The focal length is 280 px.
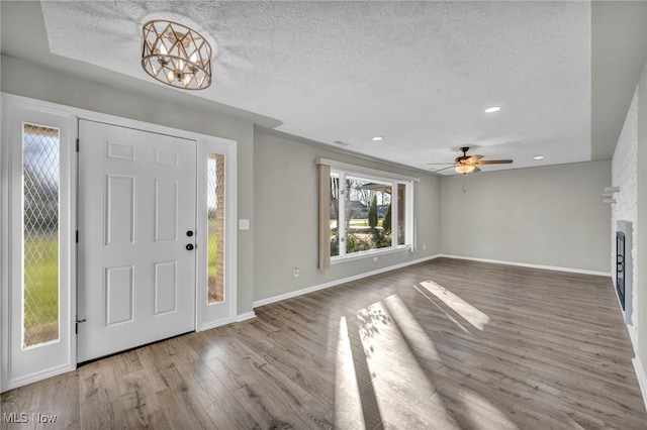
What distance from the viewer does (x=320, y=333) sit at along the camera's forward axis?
307 cm

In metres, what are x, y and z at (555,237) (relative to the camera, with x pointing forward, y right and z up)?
(6.38, 5.30, -0.52)

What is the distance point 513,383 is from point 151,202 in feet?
11.7

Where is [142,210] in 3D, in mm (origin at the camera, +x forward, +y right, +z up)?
(2725, -1772, 44)

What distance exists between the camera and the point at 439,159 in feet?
18.9

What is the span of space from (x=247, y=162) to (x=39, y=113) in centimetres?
183

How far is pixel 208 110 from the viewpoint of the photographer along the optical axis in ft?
10.3

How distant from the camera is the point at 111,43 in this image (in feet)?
6.27

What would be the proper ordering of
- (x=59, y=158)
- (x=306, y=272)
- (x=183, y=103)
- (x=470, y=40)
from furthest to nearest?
(x=306, y=272), (x=183, y=103), (x=59, y=158), (x=470, y=40)

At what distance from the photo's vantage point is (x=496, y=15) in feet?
5.26

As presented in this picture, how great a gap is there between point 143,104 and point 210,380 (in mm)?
2603

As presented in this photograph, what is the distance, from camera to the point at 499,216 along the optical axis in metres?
7.18

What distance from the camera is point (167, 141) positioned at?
9.49 ft

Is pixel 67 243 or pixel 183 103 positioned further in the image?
pixel 183 103

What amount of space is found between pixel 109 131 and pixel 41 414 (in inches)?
87.0

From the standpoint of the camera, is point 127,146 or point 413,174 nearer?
point 127,146

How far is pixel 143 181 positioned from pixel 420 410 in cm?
305

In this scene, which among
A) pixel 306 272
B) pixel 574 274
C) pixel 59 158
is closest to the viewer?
pixel 59 158

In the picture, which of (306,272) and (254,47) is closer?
(254,47)

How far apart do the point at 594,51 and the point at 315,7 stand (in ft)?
6.55

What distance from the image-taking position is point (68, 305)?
92.1 inches

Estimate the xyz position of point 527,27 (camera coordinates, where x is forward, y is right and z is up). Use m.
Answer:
(1.71, 1.24, 1.15)

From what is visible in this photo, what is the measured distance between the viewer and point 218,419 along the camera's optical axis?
5.93 feet
